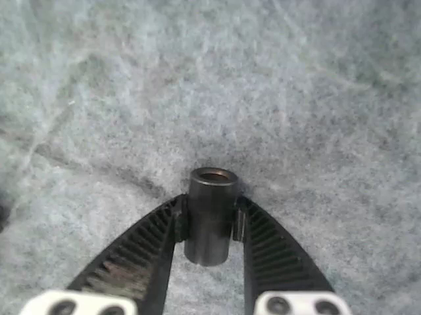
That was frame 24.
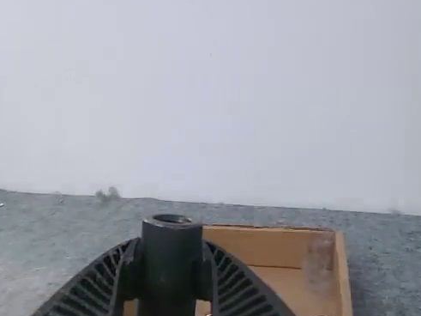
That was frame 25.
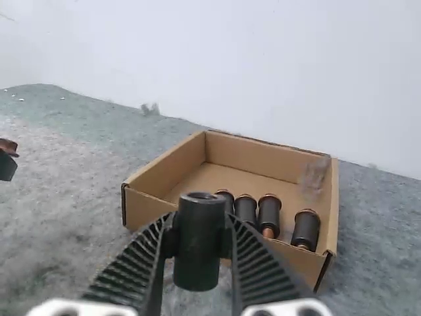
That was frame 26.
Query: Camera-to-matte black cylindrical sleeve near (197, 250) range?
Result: Along the camera's viewing axis, the matte black cylindrical sleeve near (197, 250) is 11.5 cm out.
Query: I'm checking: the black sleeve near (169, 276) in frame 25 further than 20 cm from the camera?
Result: no
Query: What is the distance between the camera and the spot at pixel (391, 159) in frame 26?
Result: The picture puts the spot at pixel (391, 159) in frame 26 at a depth of 41.6 cm.
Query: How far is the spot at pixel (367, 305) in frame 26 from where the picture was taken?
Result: The spot at pixel (367, 305) in frame 26 appears at a camera distance of 20.5 cm.
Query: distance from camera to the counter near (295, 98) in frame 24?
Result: The distance from the camera to the counter near (295, 98) in frame 24 is 11.2 cm.
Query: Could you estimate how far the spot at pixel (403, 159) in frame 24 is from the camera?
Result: The z-distance from the camera to the spot at pixel (403, 159) in frame 24 is 12.0 cm.
